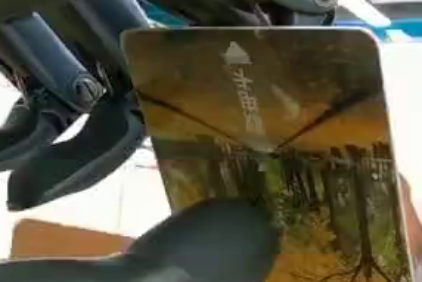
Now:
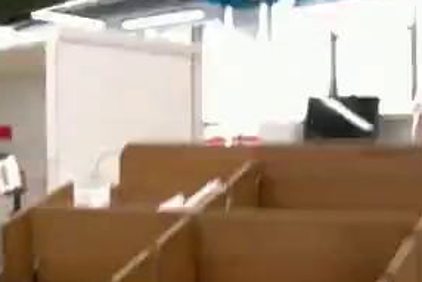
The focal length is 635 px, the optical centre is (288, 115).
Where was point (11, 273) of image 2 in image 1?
out of view
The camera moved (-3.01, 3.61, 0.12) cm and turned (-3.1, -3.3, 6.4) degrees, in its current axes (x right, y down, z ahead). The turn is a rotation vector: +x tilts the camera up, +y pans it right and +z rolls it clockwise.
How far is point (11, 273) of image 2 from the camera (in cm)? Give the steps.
In image 1: out of view, so can't triangulate
Depth by eye ≈ 29.7 cm
